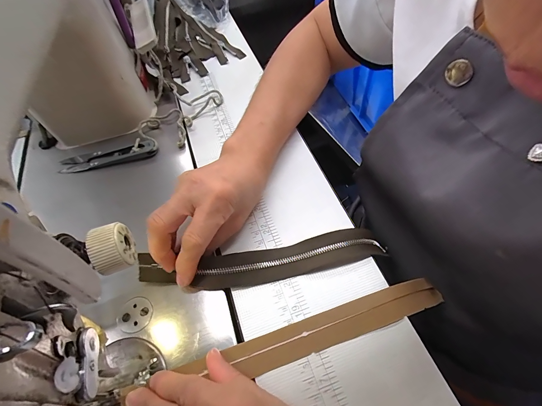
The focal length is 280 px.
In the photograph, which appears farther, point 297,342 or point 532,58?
point 297,342

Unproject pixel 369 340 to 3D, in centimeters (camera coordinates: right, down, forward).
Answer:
(7.1, 9.9, 20.5)

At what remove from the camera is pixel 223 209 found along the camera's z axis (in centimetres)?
20.7

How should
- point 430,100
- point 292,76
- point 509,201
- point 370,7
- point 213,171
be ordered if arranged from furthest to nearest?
point 292,76, point 370,7, point 213,171, point 430,100, point 509,201

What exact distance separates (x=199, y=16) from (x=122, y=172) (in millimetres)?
295

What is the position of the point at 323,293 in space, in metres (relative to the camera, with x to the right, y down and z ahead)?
(0.041, 0.072, 0.225)

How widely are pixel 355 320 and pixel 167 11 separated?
494 mm

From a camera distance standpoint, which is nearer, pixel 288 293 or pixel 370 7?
pixel 288 293

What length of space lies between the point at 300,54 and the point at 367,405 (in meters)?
0.324

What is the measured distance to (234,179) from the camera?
21.8 centimetres

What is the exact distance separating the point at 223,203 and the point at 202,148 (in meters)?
0.131

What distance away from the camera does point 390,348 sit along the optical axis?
20.2 centimetres

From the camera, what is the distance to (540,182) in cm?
14.9

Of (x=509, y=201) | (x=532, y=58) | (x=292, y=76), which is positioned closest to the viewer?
(x=532, y=58)

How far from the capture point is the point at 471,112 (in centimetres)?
17.7

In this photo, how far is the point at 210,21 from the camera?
1.457ft

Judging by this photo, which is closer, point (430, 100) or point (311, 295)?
point (430, 100)

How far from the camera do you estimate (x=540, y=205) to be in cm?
14.4

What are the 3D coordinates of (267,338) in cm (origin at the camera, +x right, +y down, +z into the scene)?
(-0.3, 9.9, 20.7)

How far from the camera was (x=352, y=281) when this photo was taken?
22.9 cm

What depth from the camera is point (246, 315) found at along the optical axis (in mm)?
218

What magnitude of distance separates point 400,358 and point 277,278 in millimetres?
103

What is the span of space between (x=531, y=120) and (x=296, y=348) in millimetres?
203
